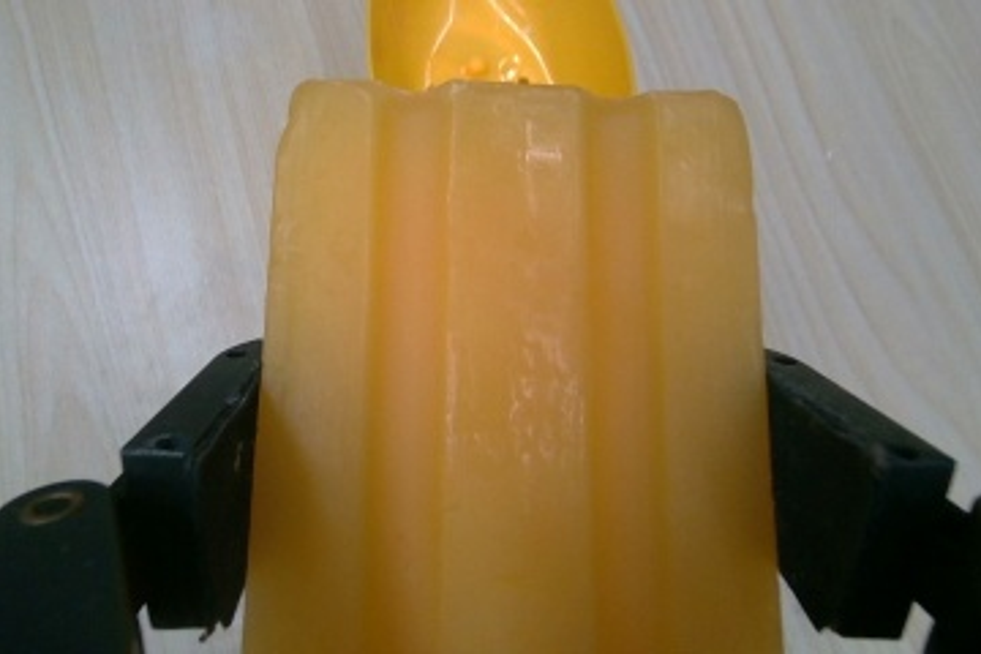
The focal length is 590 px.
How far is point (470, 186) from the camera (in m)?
0.080
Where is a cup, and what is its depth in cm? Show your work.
Location: (505, 380)
Edge pixels: (262, 366), (761, 366)
Apparent size = 761 - 262 = 499 px
True size: about 6.7 cm
Distance = focal length * true size / apparent size = 590 * 6.7 / 499 = 7.9 cm
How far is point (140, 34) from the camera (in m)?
0.235
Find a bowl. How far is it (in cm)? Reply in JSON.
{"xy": [497, 44], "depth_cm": 19.5}
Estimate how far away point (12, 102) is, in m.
0.228
